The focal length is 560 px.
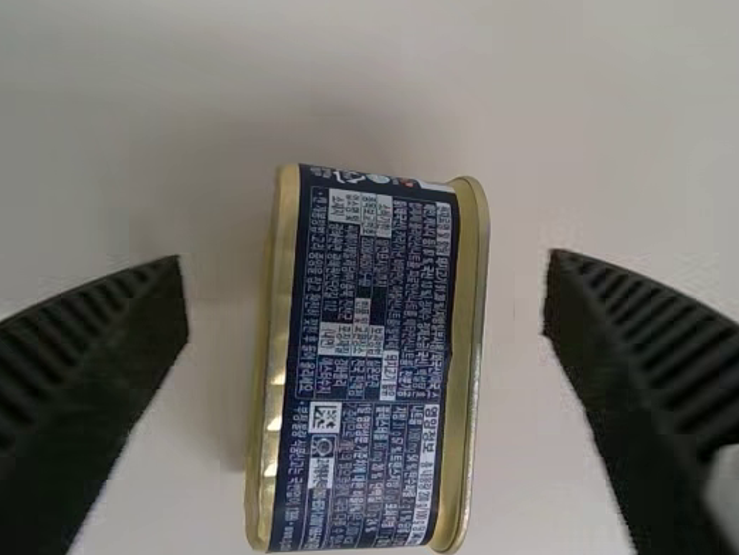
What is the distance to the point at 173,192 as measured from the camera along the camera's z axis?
0.166m

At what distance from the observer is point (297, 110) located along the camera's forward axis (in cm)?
17.7

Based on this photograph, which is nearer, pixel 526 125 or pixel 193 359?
pixel 193 359

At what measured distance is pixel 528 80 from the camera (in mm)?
202

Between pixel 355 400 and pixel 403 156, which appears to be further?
pixel 403 156

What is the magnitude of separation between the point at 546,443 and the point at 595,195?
0.098 meters

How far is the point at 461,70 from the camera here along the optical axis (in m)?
0.194

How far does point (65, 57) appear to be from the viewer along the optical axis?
6.17 inches

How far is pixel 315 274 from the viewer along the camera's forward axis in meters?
0.125

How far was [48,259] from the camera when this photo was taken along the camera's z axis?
157 millimetres

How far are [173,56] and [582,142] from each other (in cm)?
14.7

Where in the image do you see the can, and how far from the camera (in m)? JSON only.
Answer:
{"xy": [366, 361], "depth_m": 0.129}

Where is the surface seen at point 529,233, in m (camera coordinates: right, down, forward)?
(0.060, -0.016, 0.204)

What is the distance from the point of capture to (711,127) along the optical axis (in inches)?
9.08

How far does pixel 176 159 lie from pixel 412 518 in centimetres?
11.9

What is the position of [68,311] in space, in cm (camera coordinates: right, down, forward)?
(-5.2, 0.6, 9.9)

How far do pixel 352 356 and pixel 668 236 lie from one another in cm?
16.5

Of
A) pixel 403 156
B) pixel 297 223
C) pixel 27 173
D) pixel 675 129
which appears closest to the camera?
pixel 297 223
